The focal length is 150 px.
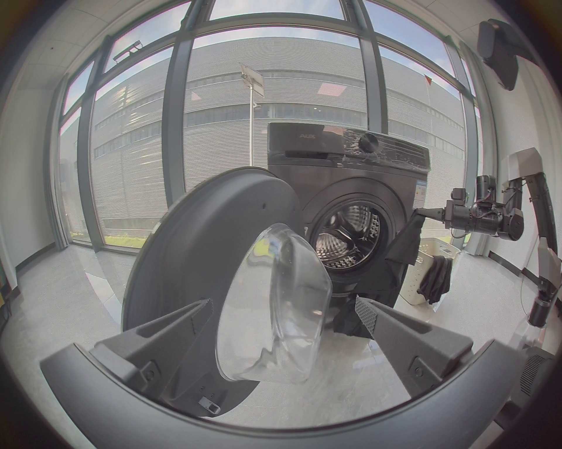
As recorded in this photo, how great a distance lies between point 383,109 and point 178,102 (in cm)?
147.3

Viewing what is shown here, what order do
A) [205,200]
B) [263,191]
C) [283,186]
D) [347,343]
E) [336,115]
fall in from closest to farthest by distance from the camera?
[205,200] → [263,191] → [283,186] → [347,343] → [336,115]

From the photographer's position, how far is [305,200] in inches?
17.57

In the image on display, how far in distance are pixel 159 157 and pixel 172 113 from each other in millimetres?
333

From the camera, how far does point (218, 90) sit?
2.894 ft

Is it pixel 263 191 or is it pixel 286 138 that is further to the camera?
pixel 286 138

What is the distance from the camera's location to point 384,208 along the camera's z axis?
45.8cm

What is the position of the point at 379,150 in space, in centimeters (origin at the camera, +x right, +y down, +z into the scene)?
(30.5, -22.5, 38.9)

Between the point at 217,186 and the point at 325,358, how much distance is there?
0.727m

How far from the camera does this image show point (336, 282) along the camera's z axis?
547 mm

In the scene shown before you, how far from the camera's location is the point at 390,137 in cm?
38.1

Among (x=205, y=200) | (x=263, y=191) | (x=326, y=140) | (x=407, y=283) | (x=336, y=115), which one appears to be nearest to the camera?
(x=205, y=200)

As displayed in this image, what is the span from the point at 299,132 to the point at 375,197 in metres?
0.320

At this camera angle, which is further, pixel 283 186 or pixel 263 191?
pixel 283 186

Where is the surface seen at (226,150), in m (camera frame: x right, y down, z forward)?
(-0.382, -0.518, 0.977)

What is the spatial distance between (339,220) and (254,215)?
68.8 centimetres

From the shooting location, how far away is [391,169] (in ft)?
1.337

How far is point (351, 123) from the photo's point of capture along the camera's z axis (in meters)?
0.918

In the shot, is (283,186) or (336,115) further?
(336,115)

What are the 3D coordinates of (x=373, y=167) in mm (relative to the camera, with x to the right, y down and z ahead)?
(289, -172, 409)

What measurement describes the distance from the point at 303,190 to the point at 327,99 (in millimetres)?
970

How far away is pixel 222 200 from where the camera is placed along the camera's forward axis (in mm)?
142

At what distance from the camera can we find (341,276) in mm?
555
